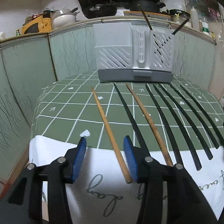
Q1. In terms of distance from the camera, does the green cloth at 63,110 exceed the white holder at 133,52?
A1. nope

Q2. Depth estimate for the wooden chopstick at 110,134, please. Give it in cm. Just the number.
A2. 15.1

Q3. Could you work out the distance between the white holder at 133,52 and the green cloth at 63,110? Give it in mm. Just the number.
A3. 237

